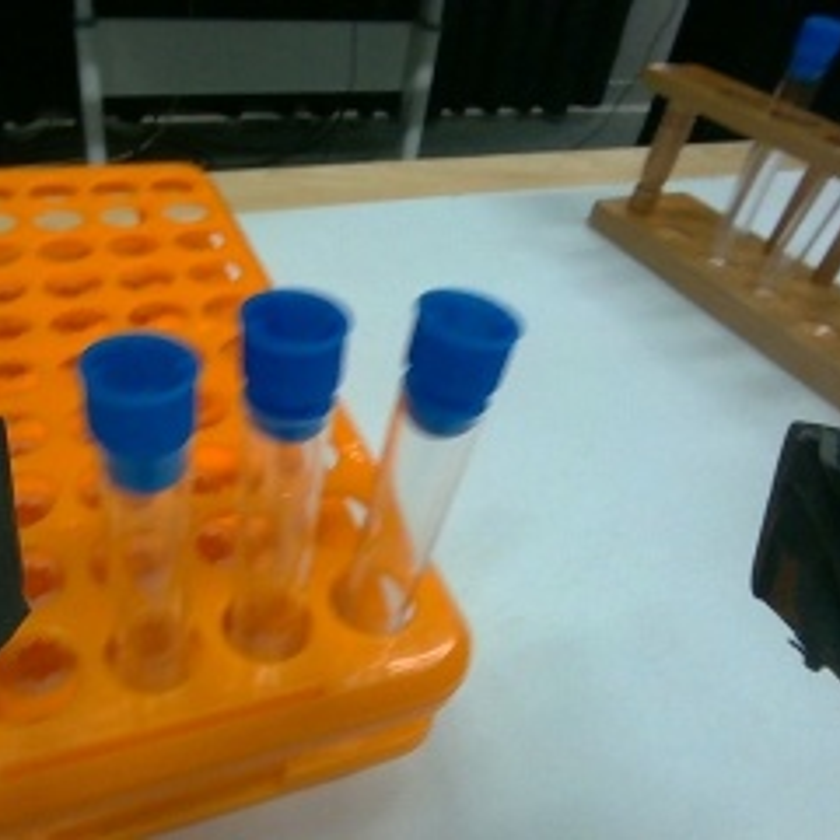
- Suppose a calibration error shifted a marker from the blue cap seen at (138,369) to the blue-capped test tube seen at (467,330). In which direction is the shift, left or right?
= right
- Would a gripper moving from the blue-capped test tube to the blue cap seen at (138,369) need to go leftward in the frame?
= yes
